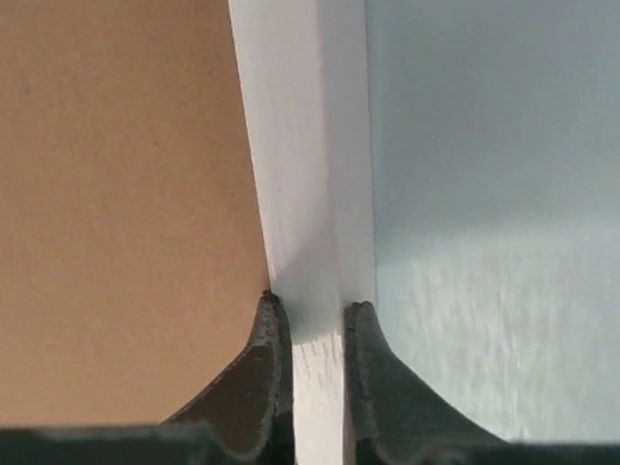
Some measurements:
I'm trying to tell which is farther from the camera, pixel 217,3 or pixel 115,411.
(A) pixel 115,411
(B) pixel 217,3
A
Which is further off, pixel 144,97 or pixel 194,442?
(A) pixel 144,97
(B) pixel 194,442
A
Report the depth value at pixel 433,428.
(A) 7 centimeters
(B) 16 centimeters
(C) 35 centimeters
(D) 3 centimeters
A
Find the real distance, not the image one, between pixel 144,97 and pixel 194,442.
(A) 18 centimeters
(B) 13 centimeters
B
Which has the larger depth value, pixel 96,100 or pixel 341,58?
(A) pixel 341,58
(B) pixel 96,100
B
